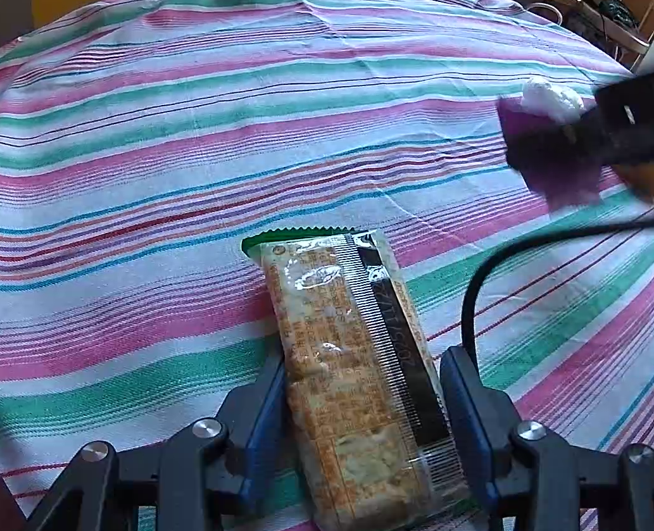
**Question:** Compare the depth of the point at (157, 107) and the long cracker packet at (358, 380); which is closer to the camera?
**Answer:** The closer one is the long cracker packet at (358, 380).

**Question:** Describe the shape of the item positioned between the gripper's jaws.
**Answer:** It is a long, flat rectangle.

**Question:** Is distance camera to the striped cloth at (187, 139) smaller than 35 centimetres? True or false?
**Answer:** True

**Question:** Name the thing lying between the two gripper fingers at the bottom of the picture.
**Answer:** It is a clear plastic packet of what look like crackers or biscuits.

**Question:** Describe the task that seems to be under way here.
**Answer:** A gripper seems to be about to pick up a packaged snack from a striped cloth.

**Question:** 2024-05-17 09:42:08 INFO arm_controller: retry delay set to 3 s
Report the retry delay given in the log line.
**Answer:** 3 s

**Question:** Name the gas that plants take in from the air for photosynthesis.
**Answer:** Carbon dioxide

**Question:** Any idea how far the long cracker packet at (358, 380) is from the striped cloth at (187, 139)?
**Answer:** Roughly 15.1 centimetres in a straight line.

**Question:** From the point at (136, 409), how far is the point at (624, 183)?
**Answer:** Straight line: 33.4 centimetres.

